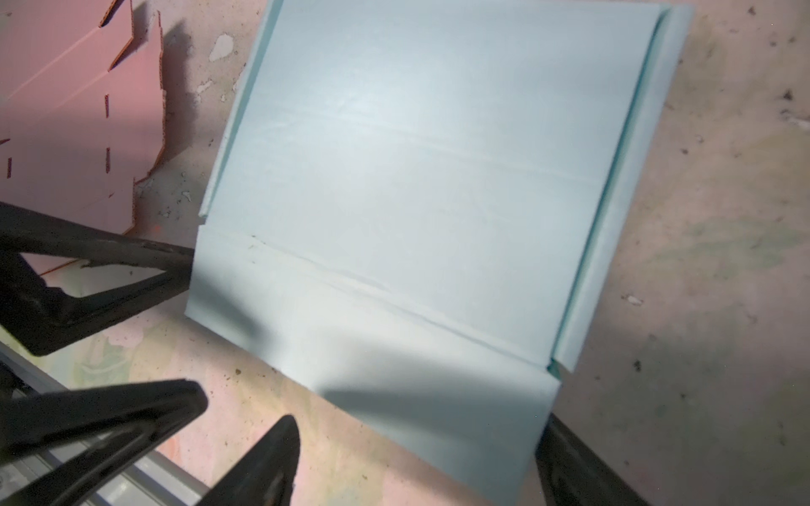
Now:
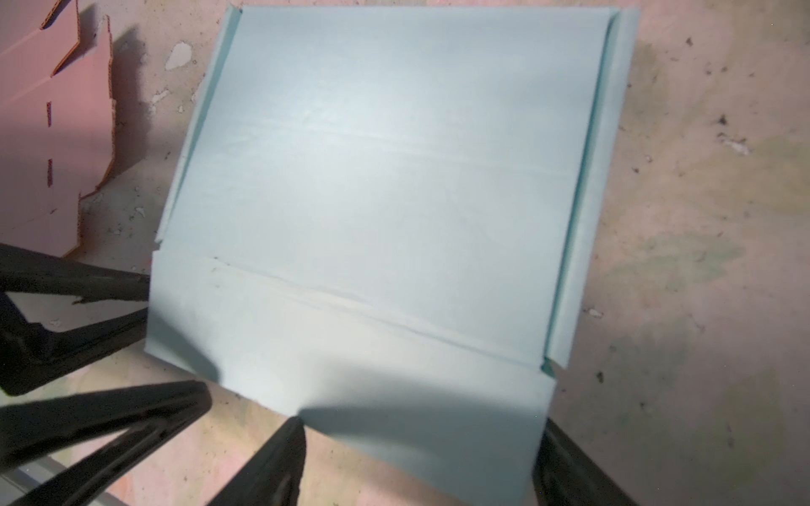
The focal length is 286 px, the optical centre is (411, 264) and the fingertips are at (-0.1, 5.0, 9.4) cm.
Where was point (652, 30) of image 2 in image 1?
[709, 1]
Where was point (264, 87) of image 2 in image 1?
[305, 71]
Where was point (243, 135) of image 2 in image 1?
[281, 121]
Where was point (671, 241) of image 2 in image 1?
[722, 226]
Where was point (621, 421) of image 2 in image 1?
[659, 411]
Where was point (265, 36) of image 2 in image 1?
[306, 22]
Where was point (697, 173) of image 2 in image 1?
[756, 153]
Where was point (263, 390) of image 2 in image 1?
[293, 365]
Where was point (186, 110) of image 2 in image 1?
[228, 99]
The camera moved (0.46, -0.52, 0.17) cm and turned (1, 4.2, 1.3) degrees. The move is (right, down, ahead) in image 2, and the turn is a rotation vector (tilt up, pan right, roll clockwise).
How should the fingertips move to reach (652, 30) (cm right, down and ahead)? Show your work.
In image 1: (709, 1)
Lens distortion: small, but non-square pixels can throw off triangulation
Depth by eye ≈ 12.0 cm
Right of the camera ≈ 10.0 cm
Down from the camera ≈ -9.2 cm
From the fingertips = (right, down, depth) − fingertips = (10.0, -9.2, 12.0) − (-0.1, 5.0, 9.4) = (10.1, -14.2, 2.6) cm
If I closed now, would that point be between the fingertips? no
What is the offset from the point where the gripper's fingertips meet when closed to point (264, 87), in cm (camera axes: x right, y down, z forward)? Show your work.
In image 1: (305, 71)
Lens distortion: small
Without the rotation = (305, 71) rotated by (-1, -4.2, -1.3) degrees = (277, 75)
Disparity in x = 277 − 264 = 13 px
Pixels from centre = 277 − 411 = -134 px
Depth = (focal length × move right − pixels from centre × move ahead) ÷ disparity = (286 × 0.46 − (-134) × 0.17) ÷ 13 = (131.56 − (-22.78)) ÷ 13 = 154.34 ÷ 13 = 11.9 cm
Right of the camera ≈ -6.1 cm
Down from the camera ≈ -6.9 cm
From the fingertips = (right, down, depth) − fingertips = (-6.1, -6.9, 11.9) − (-0.1, 5.0, 9.4) = (-6.0, -11.9, 2.5) cm
If I closed now, would that point be between the fingertips? no
